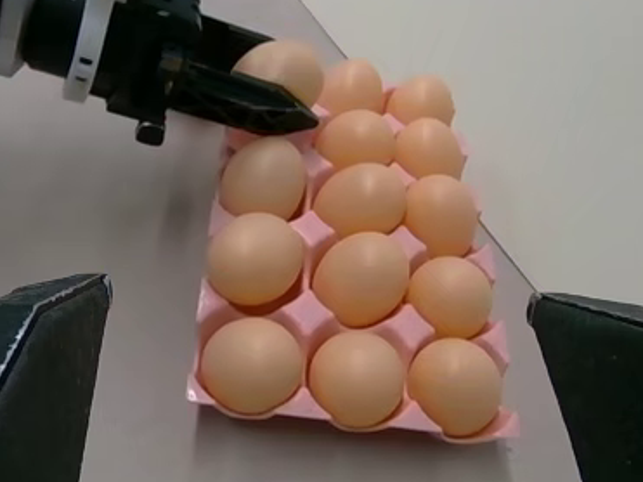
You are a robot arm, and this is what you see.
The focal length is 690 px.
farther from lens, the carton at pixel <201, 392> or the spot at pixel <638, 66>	the spot at pixel <638, 66>
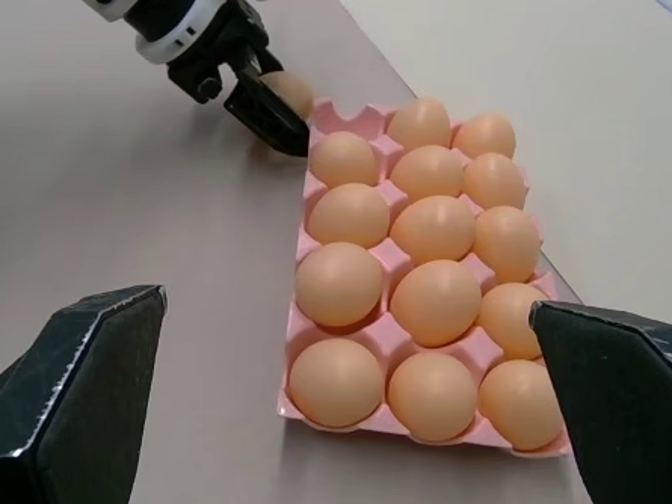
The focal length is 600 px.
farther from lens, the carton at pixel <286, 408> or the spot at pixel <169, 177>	the spot at pixel <169, 177>
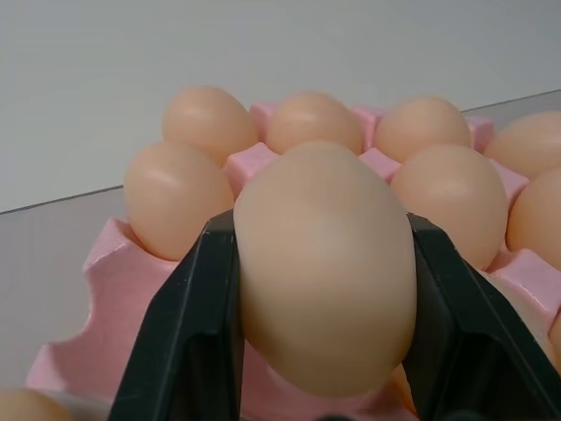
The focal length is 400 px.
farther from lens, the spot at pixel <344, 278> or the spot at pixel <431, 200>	the spot at pixel <431, 200>
